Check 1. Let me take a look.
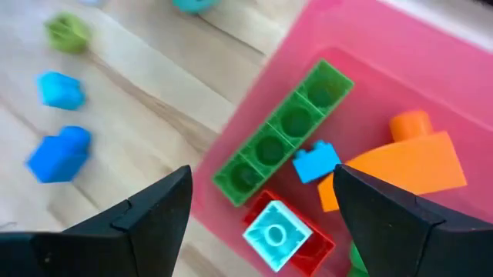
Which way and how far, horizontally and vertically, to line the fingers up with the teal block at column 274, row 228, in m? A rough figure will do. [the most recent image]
0.01 meters right and 0.06 meters down
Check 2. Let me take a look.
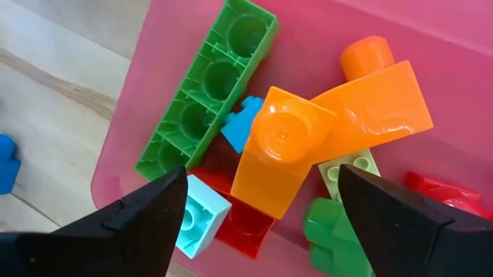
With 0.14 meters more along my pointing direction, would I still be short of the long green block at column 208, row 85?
no
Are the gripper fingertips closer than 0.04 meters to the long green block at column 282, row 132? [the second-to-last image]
no
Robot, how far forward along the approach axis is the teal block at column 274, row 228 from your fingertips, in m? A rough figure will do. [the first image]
0.04 meters
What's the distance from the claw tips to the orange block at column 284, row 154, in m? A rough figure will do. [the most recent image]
0.02 meters
